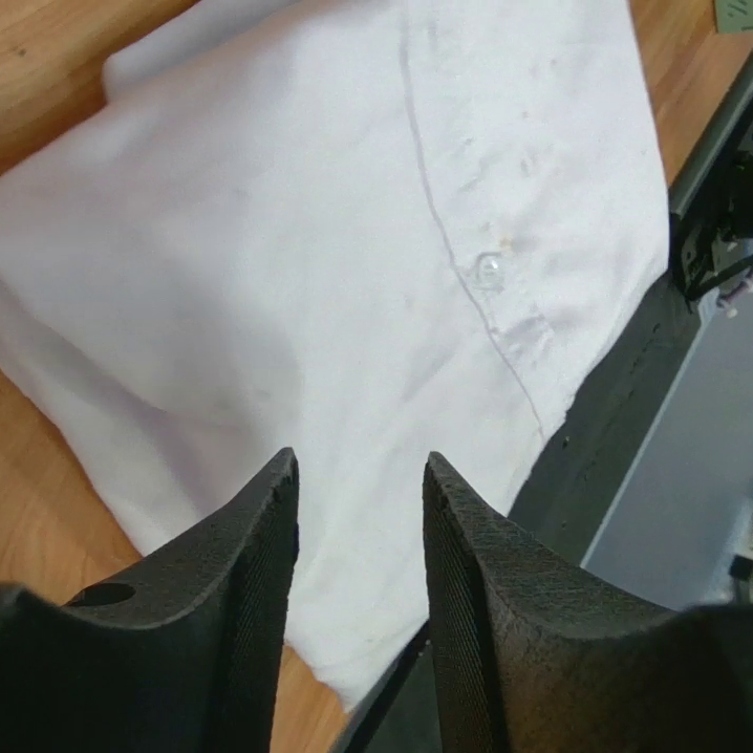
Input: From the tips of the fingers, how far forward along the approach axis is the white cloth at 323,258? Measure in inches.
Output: About 3 in.
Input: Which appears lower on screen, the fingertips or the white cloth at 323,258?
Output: The fingertips.
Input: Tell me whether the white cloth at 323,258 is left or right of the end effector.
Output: Left.
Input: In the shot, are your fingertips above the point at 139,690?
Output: Yes.
